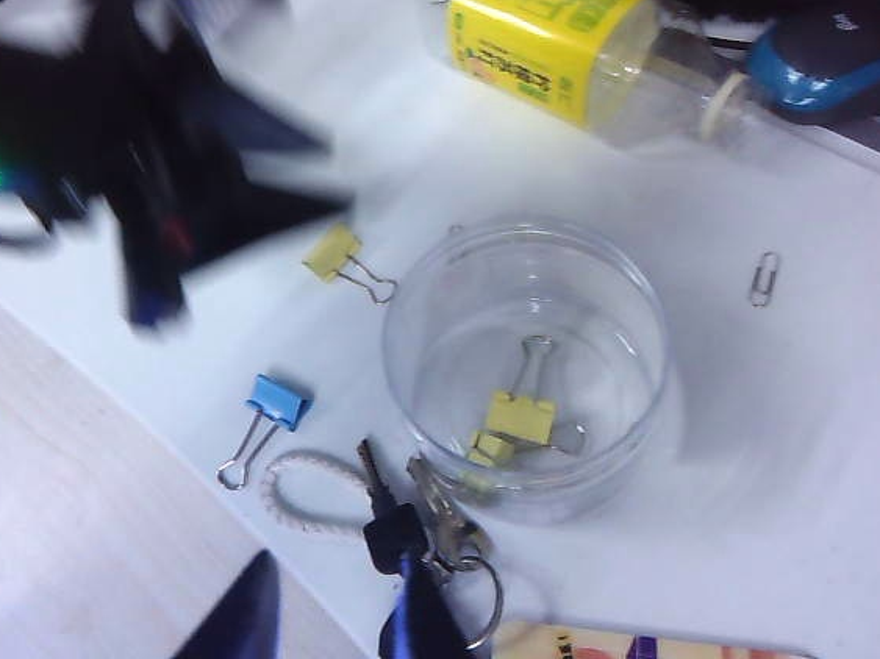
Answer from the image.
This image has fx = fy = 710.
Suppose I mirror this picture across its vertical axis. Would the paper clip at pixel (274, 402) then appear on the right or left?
right
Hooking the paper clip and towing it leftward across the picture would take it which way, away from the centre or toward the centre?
away from the centre
